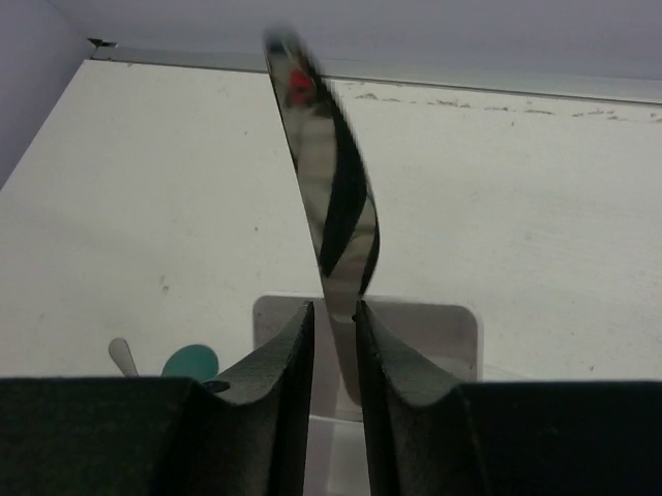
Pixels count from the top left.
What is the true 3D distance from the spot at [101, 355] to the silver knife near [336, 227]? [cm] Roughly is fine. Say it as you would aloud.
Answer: Thirty-three centimetres.
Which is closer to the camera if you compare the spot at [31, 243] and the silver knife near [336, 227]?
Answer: The silver knife near [336, 227].
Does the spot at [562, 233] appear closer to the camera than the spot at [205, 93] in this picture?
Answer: Yes.
